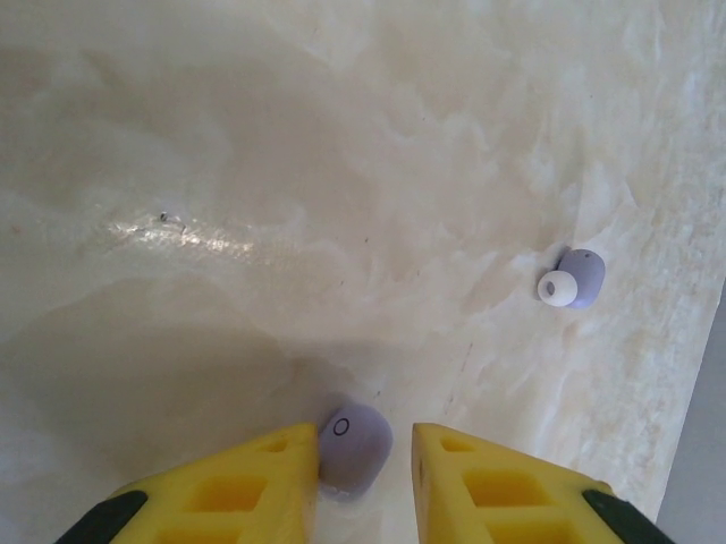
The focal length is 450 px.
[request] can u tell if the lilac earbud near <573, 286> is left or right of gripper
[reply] right
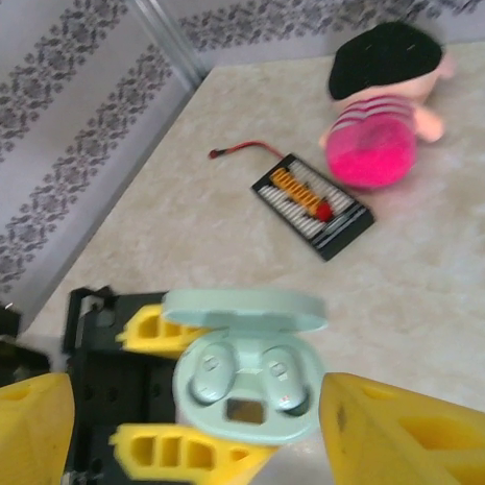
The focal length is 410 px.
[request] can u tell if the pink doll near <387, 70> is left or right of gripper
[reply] right
